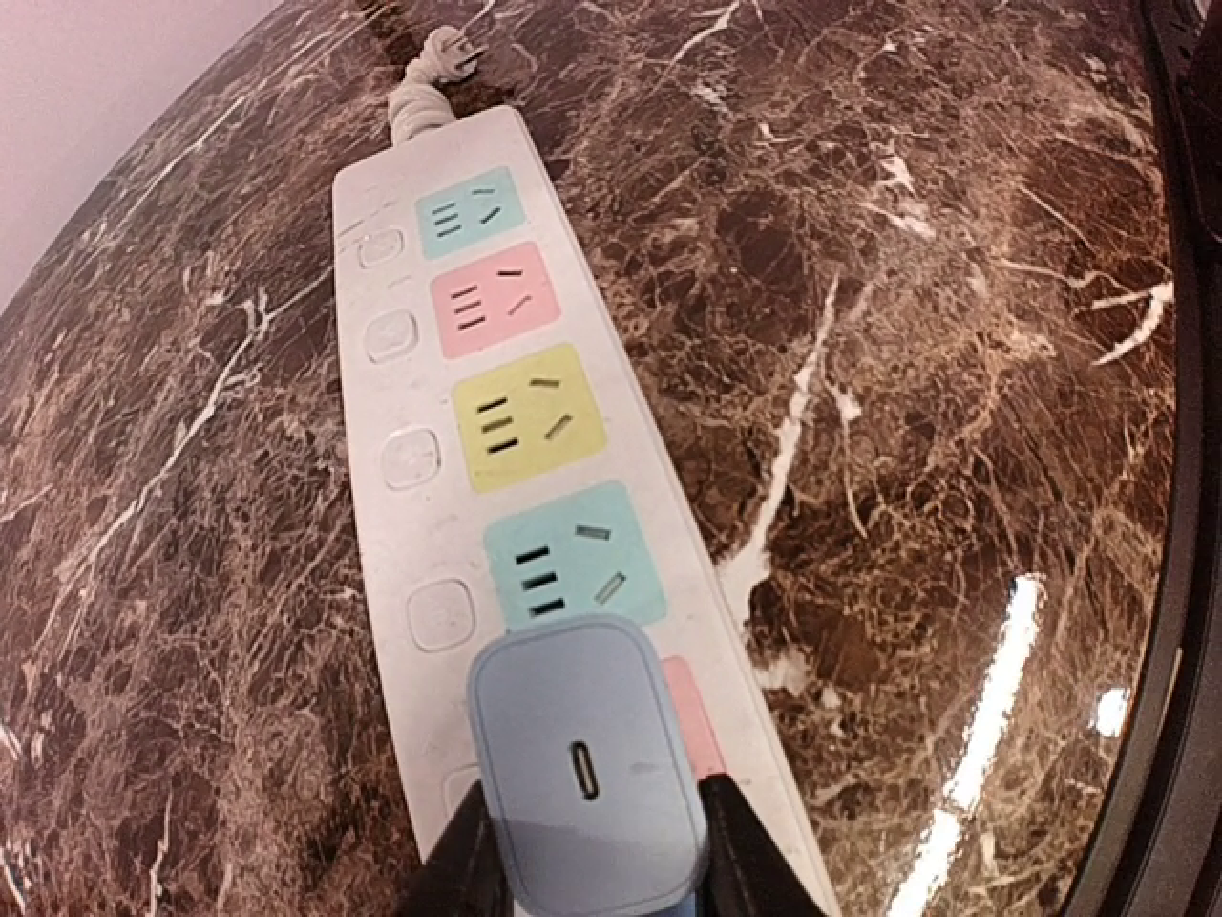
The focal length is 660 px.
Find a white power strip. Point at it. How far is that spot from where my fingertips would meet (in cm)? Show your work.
Where the fingertips would meet: pixel (611, 807), depth ≈ 9.2 cm
White power strip: pixel (520, 497), depth ≈ 14.7 cm
Ahead = object depth - fingertip depth = 14.7 - 9.2 = 5.5 cm
Right of the fingertips ≈ -1.9 cm
Down from the fingertips ≈ -4.6 cm
Total distance = √(ahead² + right² + down²) = √(5.5² + (-1.9)² + (-4.6)²) = 7.4 cm
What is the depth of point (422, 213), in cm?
20.1
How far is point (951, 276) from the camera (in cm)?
18.2
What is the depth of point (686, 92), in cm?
25.1
